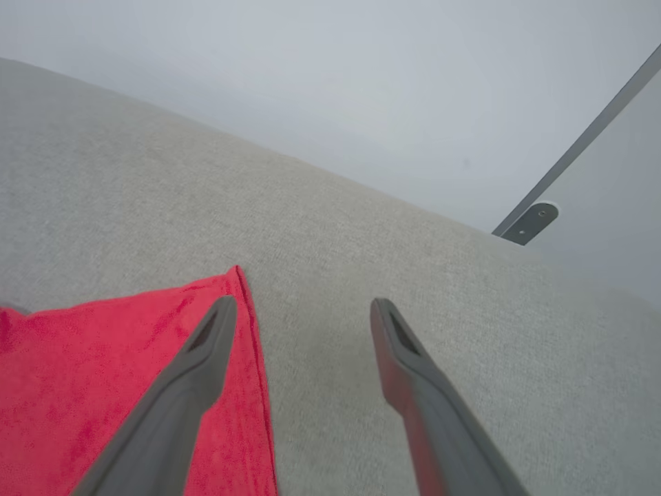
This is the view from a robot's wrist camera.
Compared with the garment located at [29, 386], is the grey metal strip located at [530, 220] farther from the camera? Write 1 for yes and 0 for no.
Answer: 1
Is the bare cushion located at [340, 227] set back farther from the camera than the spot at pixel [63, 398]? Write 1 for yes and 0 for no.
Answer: 1
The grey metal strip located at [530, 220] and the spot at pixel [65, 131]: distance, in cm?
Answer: About 65.9 centimeters
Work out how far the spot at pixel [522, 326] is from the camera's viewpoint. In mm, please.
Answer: About 322 millimeters
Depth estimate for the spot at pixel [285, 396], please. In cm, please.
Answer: About 24.6 centimeters
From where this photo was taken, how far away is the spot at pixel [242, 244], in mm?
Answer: About 308 millimeters
